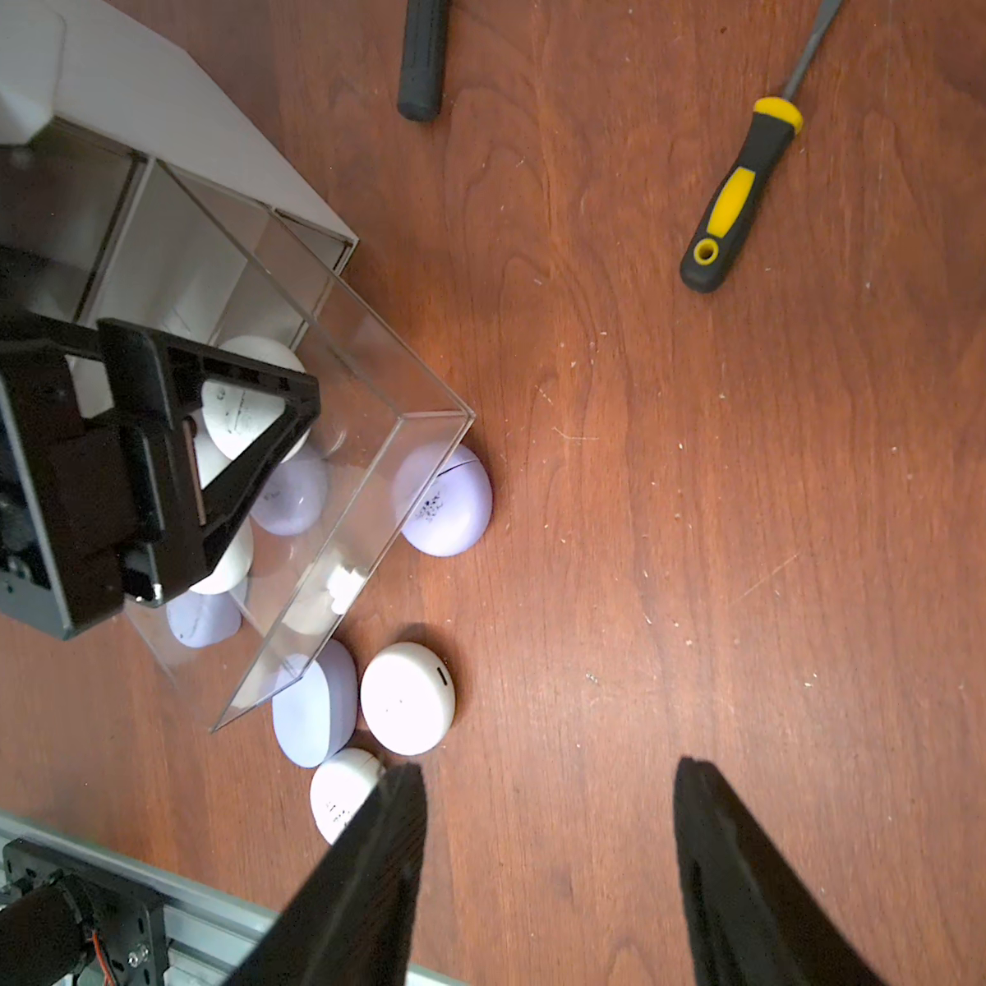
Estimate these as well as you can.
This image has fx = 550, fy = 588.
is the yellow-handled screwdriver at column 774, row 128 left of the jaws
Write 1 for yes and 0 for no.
0
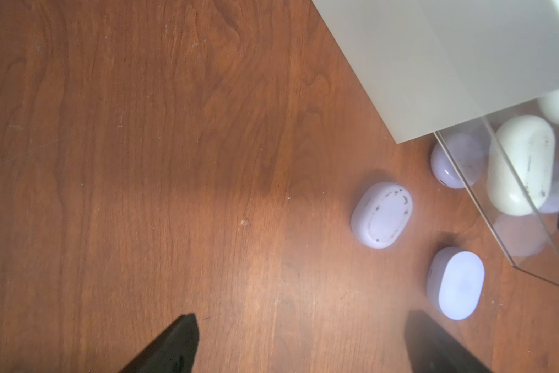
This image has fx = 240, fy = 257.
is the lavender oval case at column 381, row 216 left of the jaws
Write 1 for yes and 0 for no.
0
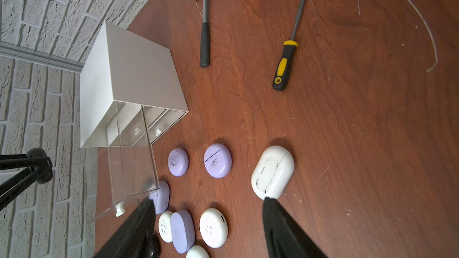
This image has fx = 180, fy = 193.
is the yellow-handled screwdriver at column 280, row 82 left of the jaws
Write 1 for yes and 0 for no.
0
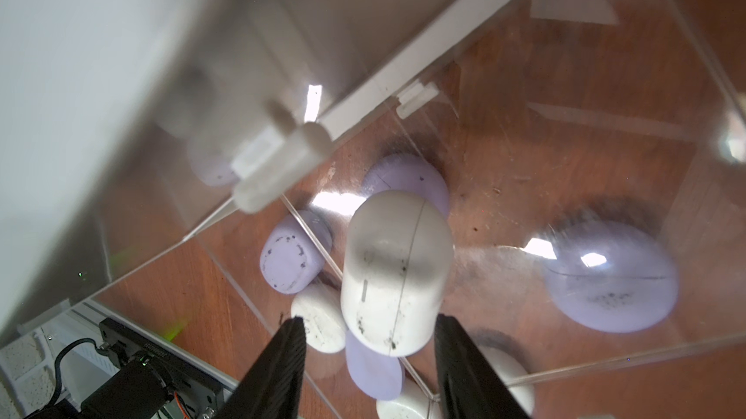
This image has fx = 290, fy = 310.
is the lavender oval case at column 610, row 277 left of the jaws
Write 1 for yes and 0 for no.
0
